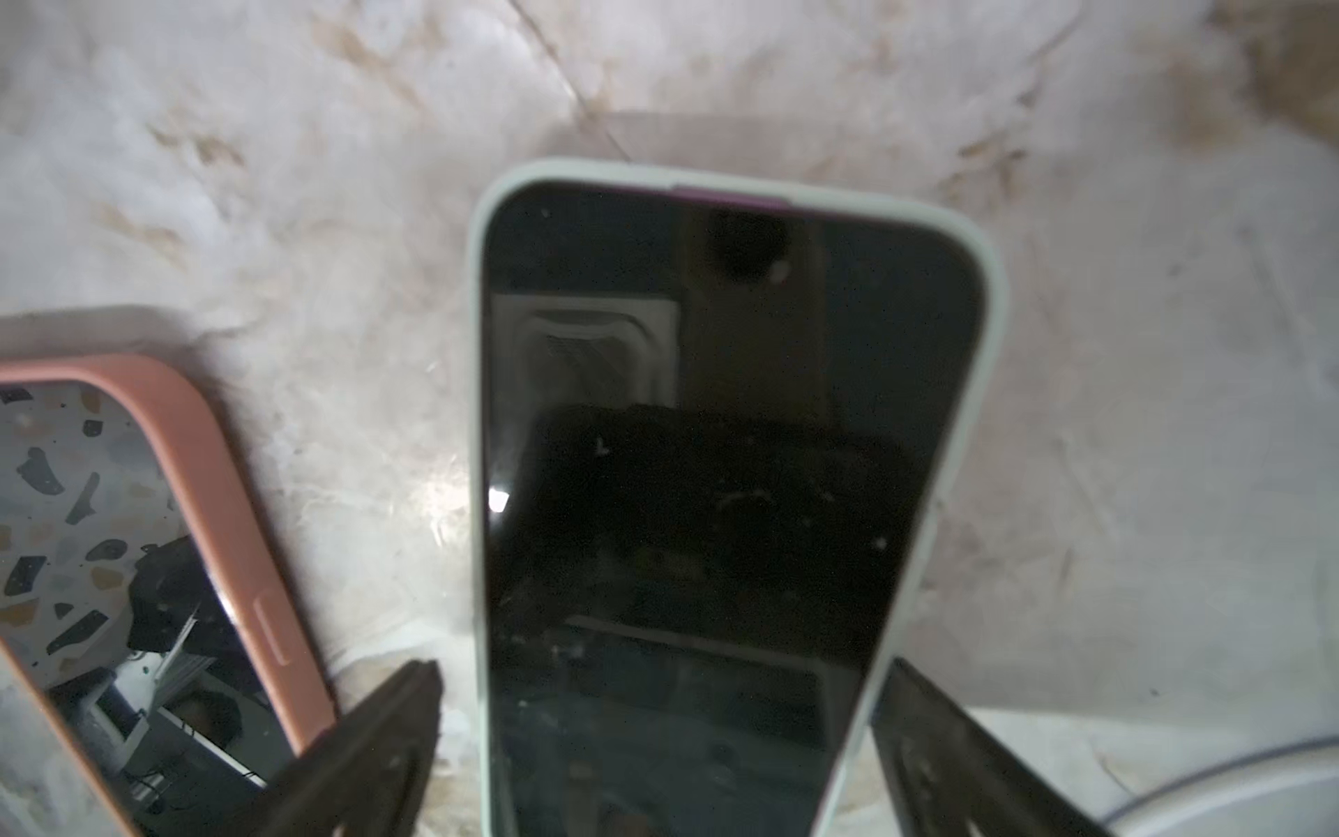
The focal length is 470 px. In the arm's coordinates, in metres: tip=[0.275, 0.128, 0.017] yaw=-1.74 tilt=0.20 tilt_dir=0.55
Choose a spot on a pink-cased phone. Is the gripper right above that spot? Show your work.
Pink-cased phone: pixel (160, 399)
Spot straight below the gripper: (662, 683)
Gap right in the picture ≈ -0.087 m
Gap up in the picture ≈ 0.054 m
Picture right, in the arm's axes = (cos(yaw), sin(yaw)) = (cos(-1.74), sin(-1.74)) = (-0.168, -0.986)
Picture up, in the arm's axes = (-sin(yaw), cos(yaw)) = (0.986, -0.168)
Move = gap right × picture right + gap up × picture up = -0.087 × (-0.168, -0.986) + 0.054 × (0.986, -0.168) = (0.068, 0.077) m
Target = tip + move = (0.275, 0.128) + (0.068, 0.077) = (0.343, 0.205) m
Length of the move = √(0.068² + 0.077²) = 0.103 m
Lined up (within 0.02 m)? 0.103 ≥ 0.02, so no
